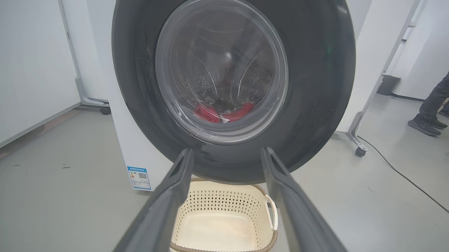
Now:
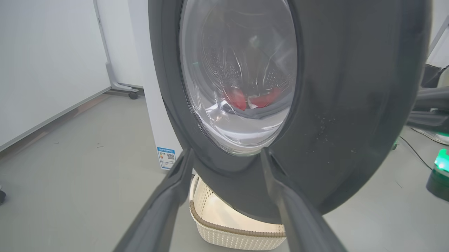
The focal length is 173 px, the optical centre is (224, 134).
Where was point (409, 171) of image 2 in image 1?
[378, 176]
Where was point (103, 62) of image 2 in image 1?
[72, 77]
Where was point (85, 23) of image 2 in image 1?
[53, 37]
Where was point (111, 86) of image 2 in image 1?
[81, 101]
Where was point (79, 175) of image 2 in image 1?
[40, 200]
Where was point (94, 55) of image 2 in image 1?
[63, 70]
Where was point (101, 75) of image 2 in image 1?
[70, 90]
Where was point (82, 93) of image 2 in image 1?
[48, 109]
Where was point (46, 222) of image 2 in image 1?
out of view
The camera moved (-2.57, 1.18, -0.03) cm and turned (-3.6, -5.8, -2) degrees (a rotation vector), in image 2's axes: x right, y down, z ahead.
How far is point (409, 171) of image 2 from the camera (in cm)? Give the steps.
Same point in image 1: (378, 176)
Lens distortion: too large to triangulate
Depth ≈ 78.7 cm
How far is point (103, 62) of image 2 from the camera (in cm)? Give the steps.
Same point in image 1: (72, 77)
Lens distortion: too large to triangulate
Depth ≈ 91.2 cm
